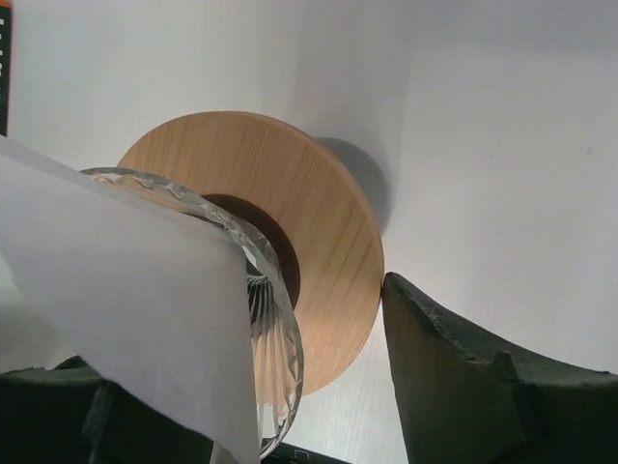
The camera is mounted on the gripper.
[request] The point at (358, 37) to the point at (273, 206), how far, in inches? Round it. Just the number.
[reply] 6
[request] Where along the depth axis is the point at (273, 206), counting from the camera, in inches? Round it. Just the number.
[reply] 6
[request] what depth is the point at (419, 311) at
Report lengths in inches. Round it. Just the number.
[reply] 4
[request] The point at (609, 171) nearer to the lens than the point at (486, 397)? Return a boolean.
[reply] False
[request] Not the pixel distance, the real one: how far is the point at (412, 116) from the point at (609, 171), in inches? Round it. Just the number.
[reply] 5
